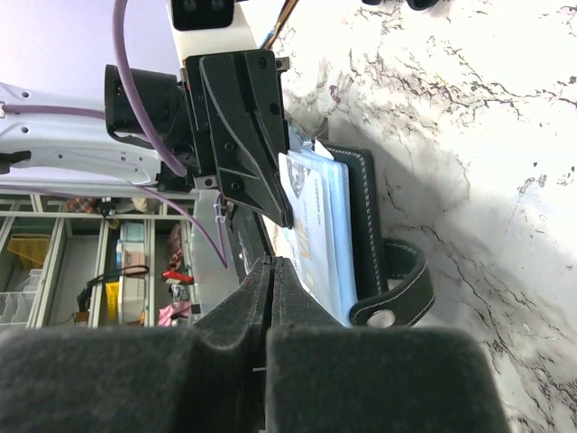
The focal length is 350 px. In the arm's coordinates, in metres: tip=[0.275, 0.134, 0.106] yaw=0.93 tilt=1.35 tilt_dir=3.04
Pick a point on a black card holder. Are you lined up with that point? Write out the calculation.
Black card holder: pixel (381, 259)
Going straight down, the gripper lands at: (365, 264)
Gap right in the image ~ 0.008 m
Gap up in the image ~ 0.002 m
Image right, in the arm's axes = (cos(yaw), sin(yaw)) = (cos(0.93), sin(0.93)) = (0.598, 0.802)
Image up, in the arm's axes = (-sin(yaw), cos(yaw)) = (-0.802, 0.598)
Move = gap right * image right + gap up * image up = 0.008 * (0.598, 0.802) + 0.002 * (-0.802, 0.598) = (0.003, 0.008) m
Goal = tip + move = (0.275, 0.134) + (0.003, 0.008) = (0.278, 0.142) m
Distance to move = sqrt(0.003**2 + 0.008**2) = 0.009 m
Lined up (within 0.02 m)? 0.009 < 0.02, so yes
